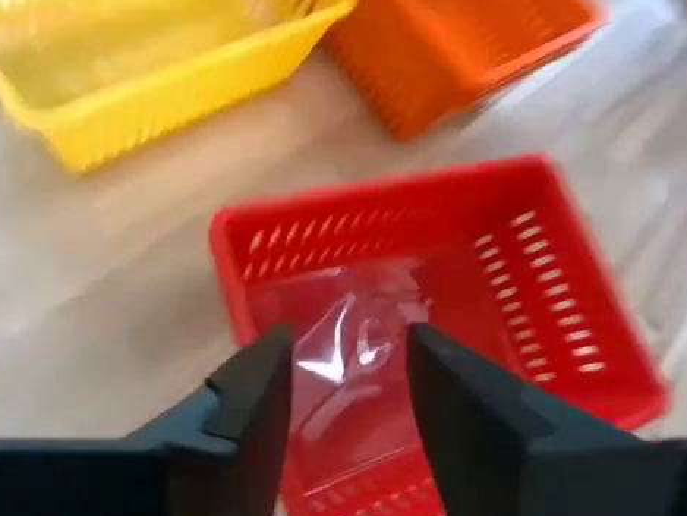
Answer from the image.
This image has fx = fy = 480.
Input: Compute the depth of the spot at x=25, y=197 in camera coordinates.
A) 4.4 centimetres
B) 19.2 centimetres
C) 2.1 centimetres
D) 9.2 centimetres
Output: B
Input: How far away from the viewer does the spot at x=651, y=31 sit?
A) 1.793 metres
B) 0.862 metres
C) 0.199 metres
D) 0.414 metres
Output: D
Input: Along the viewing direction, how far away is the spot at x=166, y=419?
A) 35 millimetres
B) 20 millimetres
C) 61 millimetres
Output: C
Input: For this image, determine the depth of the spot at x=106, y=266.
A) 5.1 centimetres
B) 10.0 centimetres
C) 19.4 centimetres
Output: C
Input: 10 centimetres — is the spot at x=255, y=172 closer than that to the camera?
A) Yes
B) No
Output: B
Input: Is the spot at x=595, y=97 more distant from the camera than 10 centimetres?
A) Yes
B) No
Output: A
